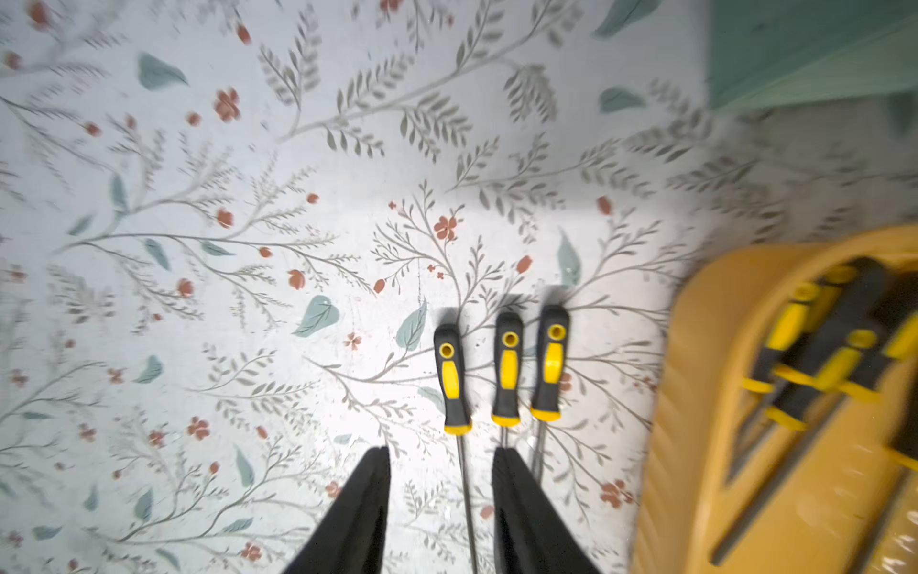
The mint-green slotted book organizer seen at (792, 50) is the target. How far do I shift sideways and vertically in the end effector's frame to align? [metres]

0.127 right / 0.106 up

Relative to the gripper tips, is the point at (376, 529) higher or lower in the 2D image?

lower

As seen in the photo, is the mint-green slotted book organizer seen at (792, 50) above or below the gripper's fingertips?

above

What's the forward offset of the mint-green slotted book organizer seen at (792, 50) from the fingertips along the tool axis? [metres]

0.080

